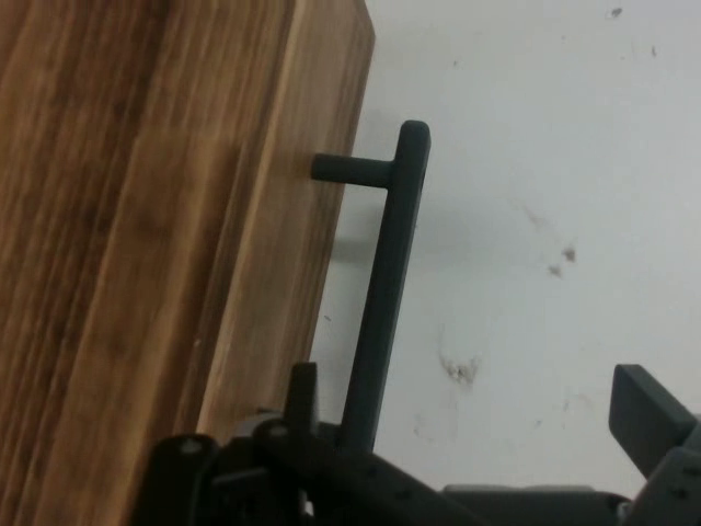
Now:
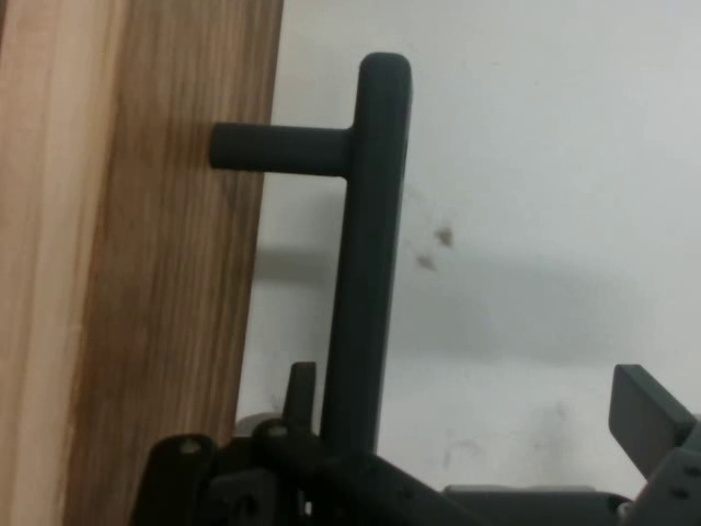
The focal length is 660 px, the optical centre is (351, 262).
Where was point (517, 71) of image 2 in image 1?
[626, 147]
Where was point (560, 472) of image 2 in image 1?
hidden
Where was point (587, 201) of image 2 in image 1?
[672, 237]
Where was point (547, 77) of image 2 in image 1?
[646, 152]
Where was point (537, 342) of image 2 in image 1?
[631, 330]
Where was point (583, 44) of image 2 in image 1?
[673, 132]
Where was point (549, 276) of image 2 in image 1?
[642, 286]
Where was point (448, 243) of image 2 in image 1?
[572, 259]
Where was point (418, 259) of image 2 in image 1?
[549, 268]
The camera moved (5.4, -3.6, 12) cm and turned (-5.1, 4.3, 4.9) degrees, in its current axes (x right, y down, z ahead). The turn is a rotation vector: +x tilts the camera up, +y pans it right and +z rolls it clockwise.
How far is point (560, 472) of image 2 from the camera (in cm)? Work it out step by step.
Match in image 1: hidden, so can't triangulate
Estimated depth ≈ 23.2 cm
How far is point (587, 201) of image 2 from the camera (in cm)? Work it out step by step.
Match in image 1: (672, 237)
Lens distortion: small
With the camera's turn undone = (672, 237) rotated by (5.1, -4.3, -4.9) degrees = (610, 155)
Shift in y = 155 − 201 = -46 px
Pixels from centre = 155 − 262 = -107 px
Depth = (focal length × move down − pixels from centre × move ahead) / shift = (660 × (-3.6) − (-107) × 12) / (-46) = (-2376 − (-1284)) / (-46) = -1092 / (-46) = 23.7 cm
